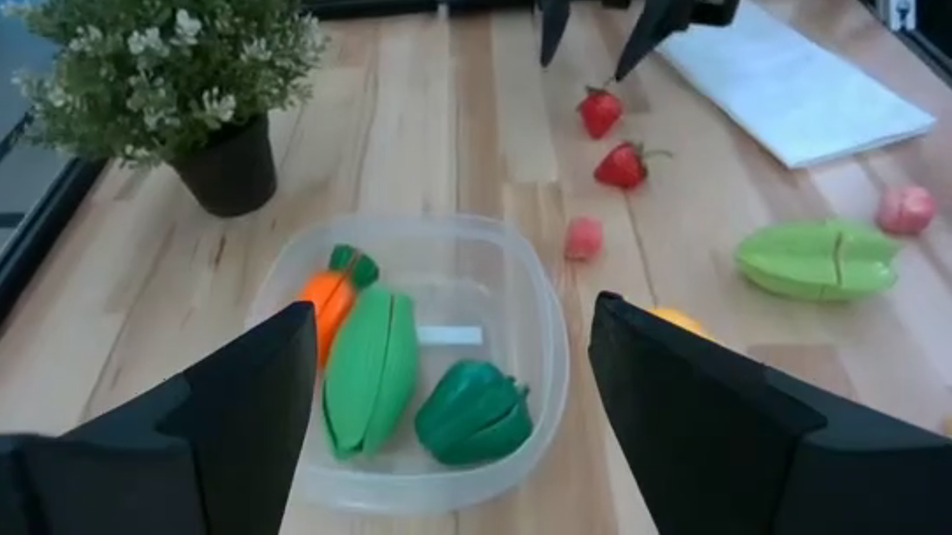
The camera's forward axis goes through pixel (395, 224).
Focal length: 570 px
Operator: from the fingertips to the potted plant, what's the x, y, z offset in cm? axes are x forward, y left, z up.
Robot: (20.7, 13.8, 13.9)
Operator: Give me the position of the dark green pepper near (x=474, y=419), taking the gripper's closed fingertip point as the reference, in cm along the camera axes (x forward, y left, z up).
Robot: (16.1, -2.7, -7.4)
